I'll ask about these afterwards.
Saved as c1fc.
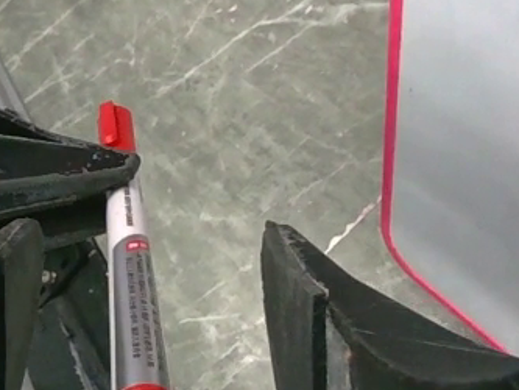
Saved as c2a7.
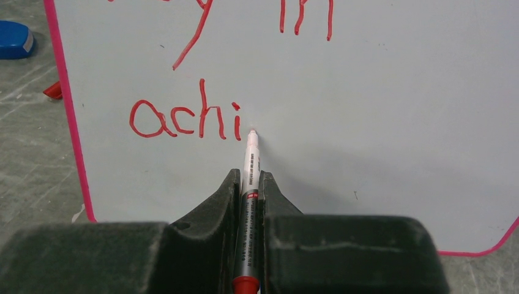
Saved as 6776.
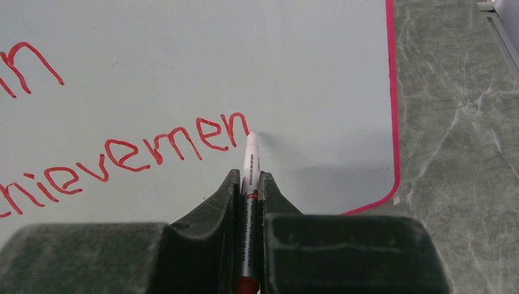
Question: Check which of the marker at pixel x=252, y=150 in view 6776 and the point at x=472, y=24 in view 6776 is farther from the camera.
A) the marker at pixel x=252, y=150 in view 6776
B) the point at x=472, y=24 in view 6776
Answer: B)

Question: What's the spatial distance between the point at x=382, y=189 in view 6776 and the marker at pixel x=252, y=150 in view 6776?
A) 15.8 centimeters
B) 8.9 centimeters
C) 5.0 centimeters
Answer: A)

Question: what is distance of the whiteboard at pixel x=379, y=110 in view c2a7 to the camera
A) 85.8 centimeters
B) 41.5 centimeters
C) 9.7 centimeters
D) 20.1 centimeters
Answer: D)

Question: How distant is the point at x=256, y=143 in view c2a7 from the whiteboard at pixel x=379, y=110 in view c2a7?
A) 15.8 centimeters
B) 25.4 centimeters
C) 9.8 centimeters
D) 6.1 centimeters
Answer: C)

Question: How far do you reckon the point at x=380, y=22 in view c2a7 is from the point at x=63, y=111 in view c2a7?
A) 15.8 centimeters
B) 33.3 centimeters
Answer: B)

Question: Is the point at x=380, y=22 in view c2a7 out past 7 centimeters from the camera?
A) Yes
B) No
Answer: A)

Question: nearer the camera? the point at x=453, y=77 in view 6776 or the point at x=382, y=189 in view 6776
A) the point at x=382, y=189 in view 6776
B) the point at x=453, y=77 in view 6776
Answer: A)

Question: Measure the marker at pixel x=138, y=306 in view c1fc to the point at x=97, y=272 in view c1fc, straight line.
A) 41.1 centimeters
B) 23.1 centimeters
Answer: A)

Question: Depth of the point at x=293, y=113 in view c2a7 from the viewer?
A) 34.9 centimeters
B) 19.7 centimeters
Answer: B)

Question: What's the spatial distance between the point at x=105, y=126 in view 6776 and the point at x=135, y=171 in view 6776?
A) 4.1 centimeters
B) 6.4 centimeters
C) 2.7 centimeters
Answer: A)

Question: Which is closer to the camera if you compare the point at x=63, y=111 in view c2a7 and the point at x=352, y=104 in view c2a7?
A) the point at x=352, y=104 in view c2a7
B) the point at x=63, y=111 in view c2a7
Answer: A)

